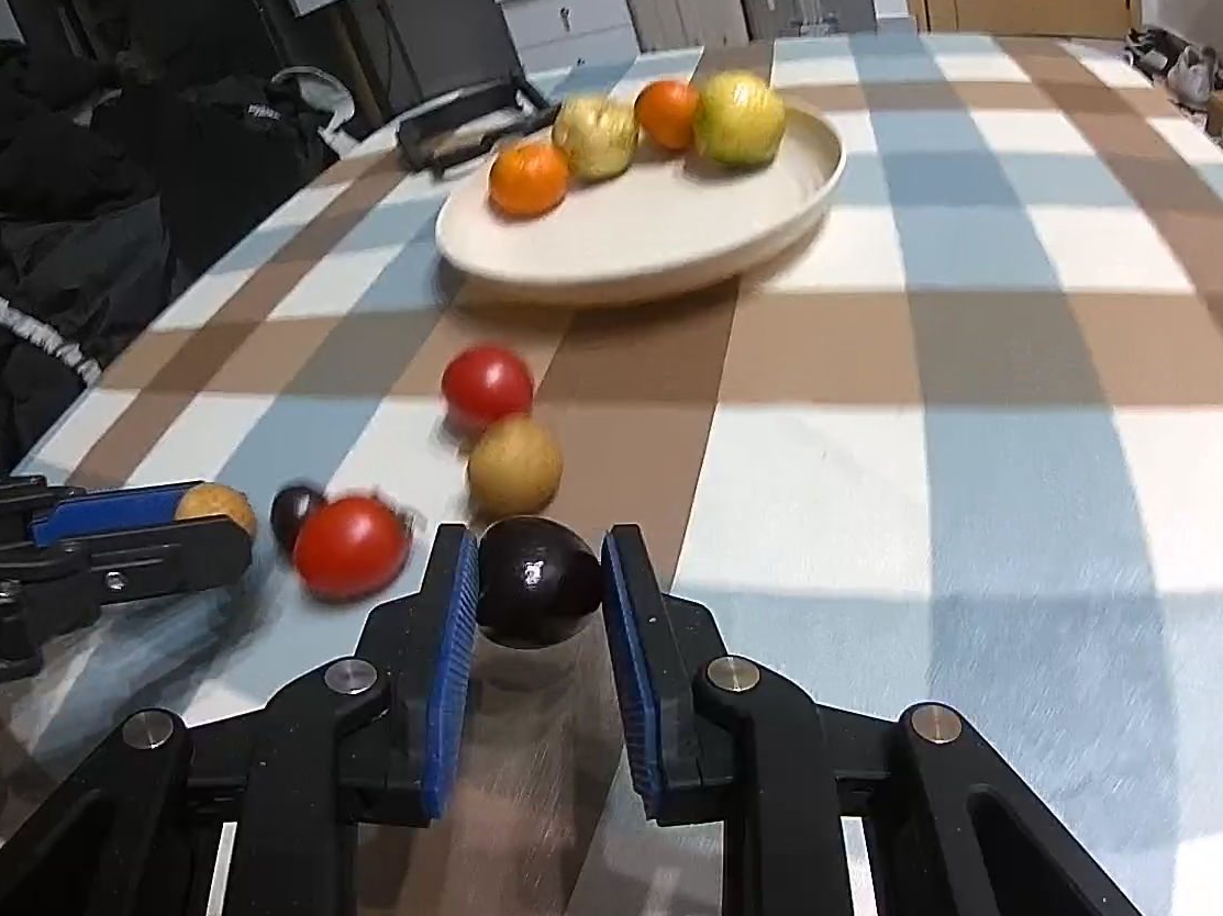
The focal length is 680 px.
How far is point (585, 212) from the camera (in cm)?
33.9
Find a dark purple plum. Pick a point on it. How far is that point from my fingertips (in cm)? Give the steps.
Where the fingertips would meet: at (541, 569), depth ≈ 12.9 cm
Dark purple plum: at (538, 581), depth ≈ 11.7 cm
Forward = object depth − fingertip depth = 11.7 − 12.9 = -1.2 cm
Right of the fingertips ≈ -0.1 cm
Down from the fingertips ≈ -0.1 cm
Total distance = √(forward² + right² + down²) = √((-1.2)² + (-0.1)² + (-0.1)²) = 1.2 cm
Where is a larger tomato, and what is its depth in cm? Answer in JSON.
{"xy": [348, 545], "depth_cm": 18.0}
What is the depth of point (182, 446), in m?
0.296
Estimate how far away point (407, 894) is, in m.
0.118
